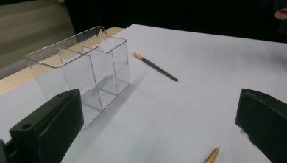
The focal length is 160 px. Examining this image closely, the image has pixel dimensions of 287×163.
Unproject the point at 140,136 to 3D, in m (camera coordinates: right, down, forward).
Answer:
(-0.004, 0.073, 0.209)

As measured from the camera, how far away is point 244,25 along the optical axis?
736 mm

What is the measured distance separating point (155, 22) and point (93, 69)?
907mm

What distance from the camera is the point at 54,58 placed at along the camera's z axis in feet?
0.685

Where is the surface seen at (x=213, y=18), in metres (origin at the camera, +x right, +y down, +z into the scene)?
(0.351, -0.316, 0.798)

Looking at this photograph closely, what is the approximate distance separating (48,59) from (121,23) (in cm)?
109.2

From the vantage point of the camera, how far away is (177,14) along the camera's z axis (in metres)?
0.907

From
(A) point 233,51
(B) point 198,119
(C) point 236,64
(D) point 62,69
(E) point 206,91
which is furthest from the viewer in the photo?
(A) point 233,51

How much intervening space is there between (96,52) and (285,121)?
0.185 meters

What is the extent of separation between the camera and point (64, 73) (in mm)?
166

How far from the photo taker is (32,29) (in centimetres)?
130.1

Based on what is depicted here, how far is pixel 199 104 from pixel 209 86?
0.186 feet

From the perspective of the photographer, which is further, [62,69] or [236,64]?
[236,64]

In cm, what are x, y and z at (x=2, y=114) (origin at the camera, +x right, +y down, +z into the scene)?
(-21.9, 5.1, 24.6)

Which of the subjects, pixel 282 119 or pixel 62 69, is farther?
pixel 62 69

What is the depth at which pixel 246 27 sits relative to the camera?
0.735 metres

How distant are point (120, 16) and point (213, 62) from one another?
3.232 feet

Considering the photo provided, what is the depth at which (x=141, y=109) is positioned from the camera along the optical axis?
9.83 inches

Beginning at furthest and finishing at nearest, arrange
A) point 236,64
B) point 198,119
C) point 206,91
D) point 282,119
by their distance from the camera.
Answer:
point 236,64, point 206,91, point 198,119, point 282,119

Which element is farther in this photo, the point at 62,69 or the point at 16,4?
the point at 16,4

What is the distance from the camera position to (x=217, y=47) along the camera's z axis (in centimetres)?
42.5

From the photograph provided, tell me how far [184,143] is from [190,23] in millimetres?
814

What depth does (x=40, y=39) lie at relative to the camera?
137.9 cm
